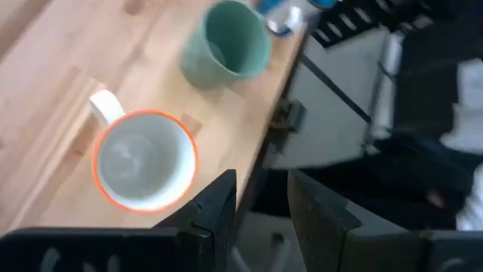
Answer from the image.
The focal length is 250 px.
<question>The orange-rimmed white ceramic mug located at (x=143, y=160) sideways from the fingers: how far? Use a full sentence.</question>
<answer>The left/right gap between the gripper fingers and the orange-rimmed white ceramic mug located at (x=143, y=160) measures 132 mm to the left.</answer>
